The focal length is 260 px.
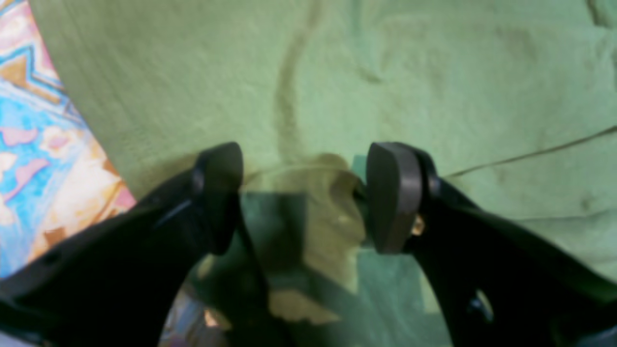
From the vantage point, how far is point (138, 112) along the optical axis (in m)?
0.121

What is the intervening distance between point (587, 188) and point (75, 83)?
11.30 inches

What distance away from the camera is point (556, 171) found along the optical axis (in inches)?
6.47

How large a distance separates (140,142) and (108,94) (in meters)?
0.026

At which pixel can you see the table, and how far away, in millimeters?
(29, 145), 106 millimeters

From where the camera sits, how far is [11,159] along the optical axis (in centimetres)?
10.3

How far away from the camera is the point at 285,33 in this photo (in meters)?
0.140

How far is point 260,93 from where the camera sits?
5.29 inches

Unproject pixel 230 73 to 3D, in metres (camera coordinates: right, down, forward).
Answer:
(-0.042, -0.052, 0.132)

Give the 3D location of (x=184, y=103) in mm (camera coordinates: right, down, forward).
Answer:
(-63, -35, 127)

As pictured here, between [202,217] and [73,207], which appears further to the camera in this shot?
[73,207]

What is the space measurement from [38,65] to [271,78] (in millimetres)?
102

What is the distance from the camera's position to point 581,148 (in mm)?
168

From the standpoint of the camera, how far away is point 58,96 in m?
0.113

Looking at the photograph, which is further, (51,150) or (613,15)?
(613,15)

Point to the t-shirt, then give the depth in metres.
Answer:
(434, 72), 0.159 metres

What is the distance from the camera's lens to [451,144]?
15.5cm

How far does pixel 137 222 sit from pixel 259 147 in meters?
0.071

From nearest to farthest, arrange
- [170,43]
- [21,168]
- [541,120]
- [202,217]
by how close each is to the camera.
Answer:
[202,217] → [21,168] → [170,43] → [541,120]
